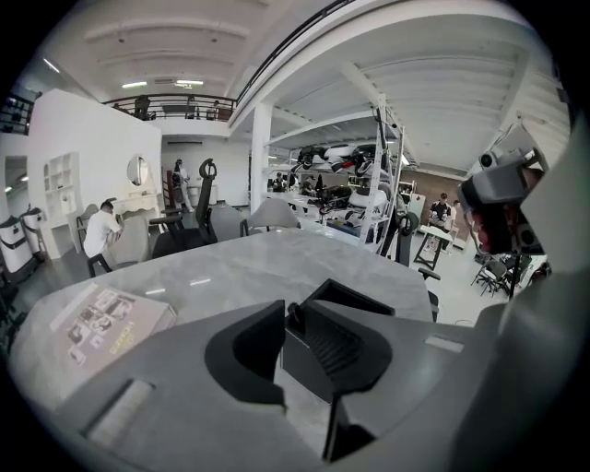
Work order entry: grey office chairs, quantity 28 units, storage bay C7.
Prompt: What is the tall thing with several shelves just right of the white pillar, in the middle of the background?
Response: It is a white metal shelving rack loaded with equipment.

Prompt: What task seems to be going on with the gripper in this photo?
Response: The gripper is positioned over a table with a black open box between its jaws, perhaps about to handle it.

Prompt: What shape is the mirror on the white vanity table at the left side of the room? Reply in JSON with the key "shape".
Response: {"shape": "oval"}

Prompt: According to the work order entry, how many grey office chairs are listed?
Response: 28 units

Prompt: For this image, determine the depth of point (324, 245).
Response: 0.569 m

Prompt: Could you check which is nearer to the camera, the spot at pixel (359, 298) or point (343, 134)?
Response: The spot at pixel (359, 298)

